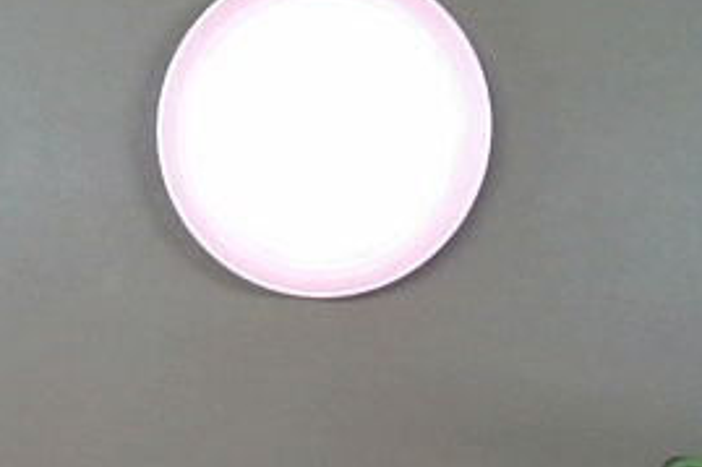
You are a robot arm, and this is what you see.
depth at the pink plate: 616 millimetres
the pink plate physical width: 198 millimetres
